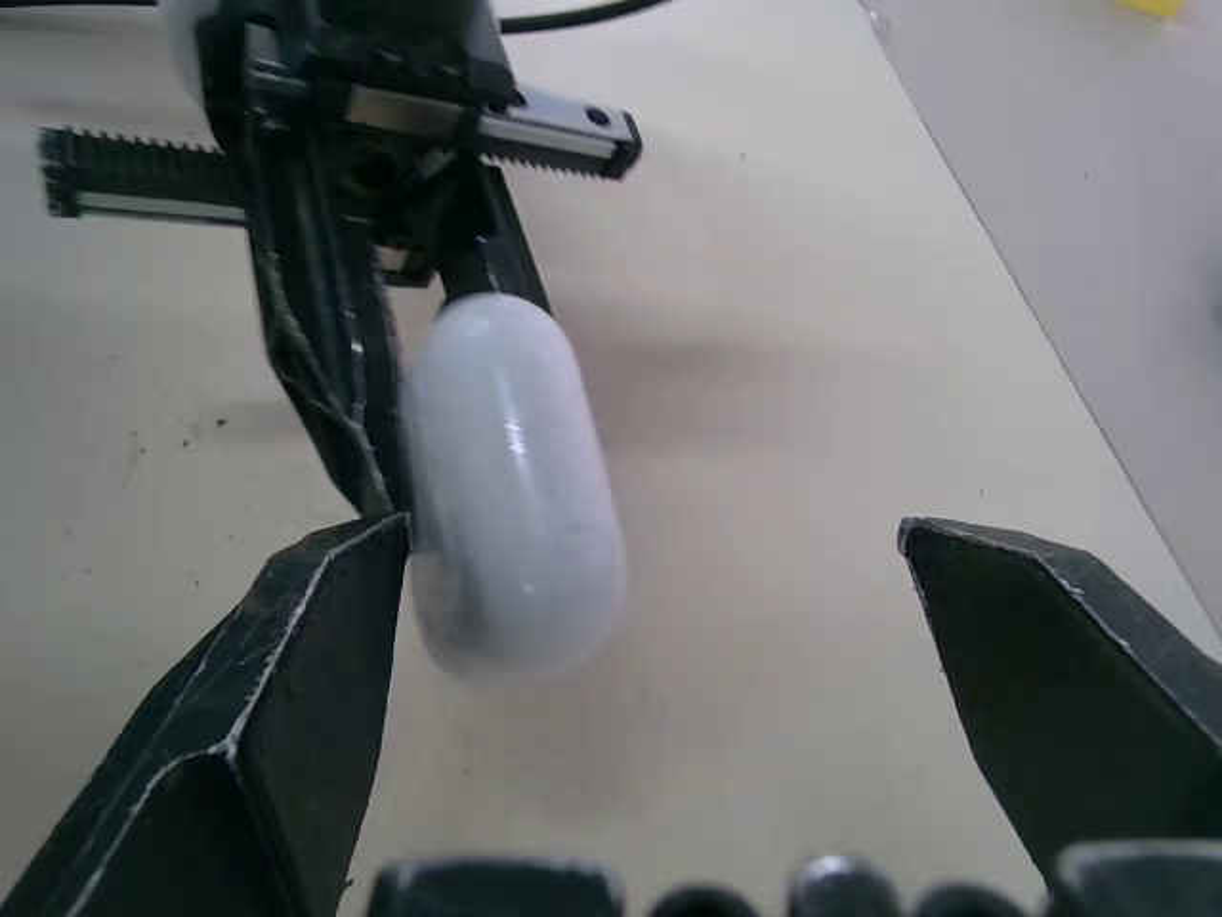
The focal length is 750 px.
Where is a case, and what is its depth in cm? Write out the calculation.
Pixel: (512, 490)
Opposite edges: (501, 295), (526, 667)
Size in the image = √((526 − 501)² + (667 − 295)²) = 373 px
Actual size ≈ 4.8 cm
Distance = focal length × actual size ÷ size in the image = 750 × 4.8 ÷ 373 = 9.7 cm
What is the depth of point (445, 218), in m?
0.145
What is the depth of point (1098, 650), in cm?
6.6
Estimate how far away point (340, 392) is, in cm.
10.5
